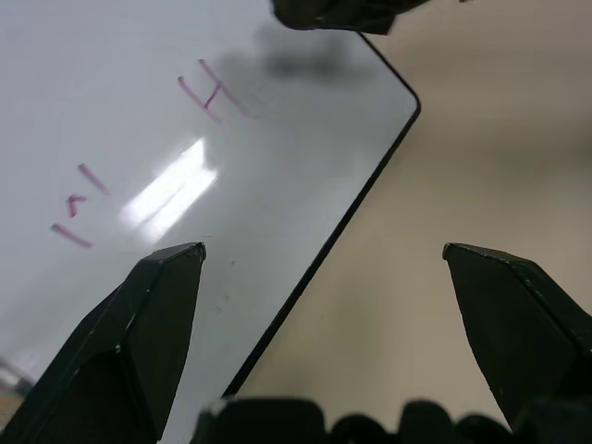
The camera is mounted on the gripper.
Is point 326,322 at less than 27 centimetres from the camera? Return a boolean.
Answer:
true
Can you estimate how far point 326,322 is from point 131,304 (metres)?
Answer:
0.125
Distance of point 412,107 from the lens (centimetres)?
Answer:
25.9
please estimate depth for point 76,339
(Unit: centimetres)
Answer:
6.0
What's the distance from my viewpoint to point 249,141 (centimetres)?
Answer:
19.1
